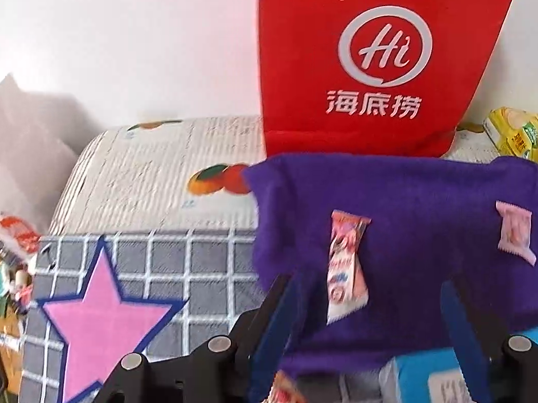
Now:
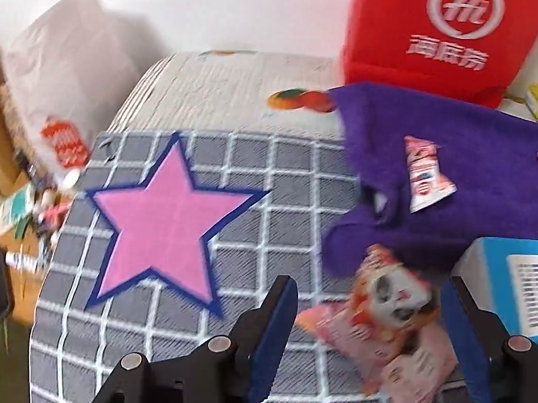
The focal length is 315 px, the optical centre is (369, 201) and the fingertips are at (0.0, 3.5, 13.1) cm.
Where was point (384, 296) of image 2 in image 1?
out of view
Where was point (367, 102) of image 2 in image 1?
[283, 183]
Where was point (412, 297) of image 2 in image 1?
out of view
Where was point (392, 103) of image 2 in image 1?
[315, 176]
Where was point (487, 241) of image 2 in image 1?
[405, 364]
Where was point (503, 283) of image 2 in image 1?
out of view
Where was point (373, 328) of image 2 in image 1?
out of view
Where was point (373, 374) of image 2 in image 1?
out of view
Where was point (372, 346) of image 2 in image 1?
out of view
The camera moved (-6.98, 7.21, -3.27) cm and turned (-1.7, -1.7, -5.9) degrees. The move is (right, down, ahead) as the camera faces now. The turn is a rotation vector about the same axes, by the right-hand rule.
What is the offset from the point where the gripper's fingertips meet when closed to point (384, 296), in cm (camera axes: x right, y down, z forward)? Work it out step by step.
In image 1: out of view, so can't triangulate
Estimated depth ≈ 17.9 cm
Right of the camera = (x - centre x) · depth / focal length = (384 - 369) · 17.9 / 315 = 0.9 cm
Down from the camera = (y - centre y) · depth / focal length = (296 - 201) · 17.9 / 315 = 5.4 cm
Offset = (right, down, depth) - fingertips = (0.9, 5.4, 17.9) - (0.0, 3.5, 13.1) = (0.9, 1.9, 4.8) cm
If I closed now, would that point be between the fingertips? no
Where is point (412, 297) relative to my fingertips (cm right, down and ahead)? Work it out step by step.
In image 1: out of view, so can't triangulate
Estimated depth ≈ 17.9 cm
Right of the camera ≈ 2.5 cm
Down from the camera ≈ 5.6 cm
Offset = (right, down, depth) - fingertips = (2.5, 5.6, 17.9) - (0.0, 3.5, 13.1) = (2.5, 2.1, 4.8) cm
If I closed now, would that point be between the fingertips? no
